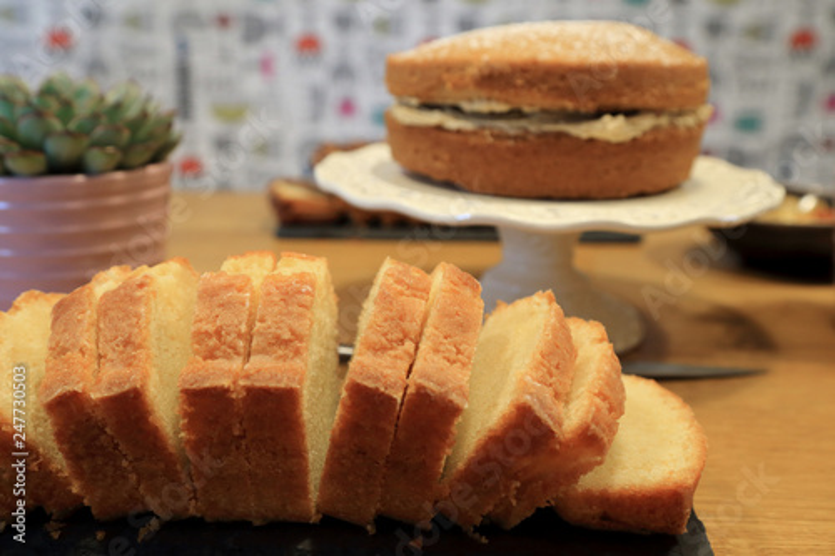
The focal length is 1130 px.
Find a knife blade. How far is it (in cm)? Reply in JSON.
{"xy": [643, 368], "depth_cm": 58.3}
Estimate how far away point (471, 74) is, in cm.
60.8
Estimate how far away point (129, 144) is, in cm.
60.1
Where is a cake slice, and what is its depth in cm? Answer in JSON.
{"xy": [373, 393], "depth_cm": 44.1}
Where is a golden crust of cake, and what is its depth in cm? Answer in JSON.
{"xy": [553, 69], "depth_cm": 59.6}
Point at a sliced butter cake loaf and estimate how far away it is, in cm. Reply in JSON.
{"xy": [219, 386], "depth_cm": 43.9}
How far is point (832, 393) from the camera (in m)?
0.585
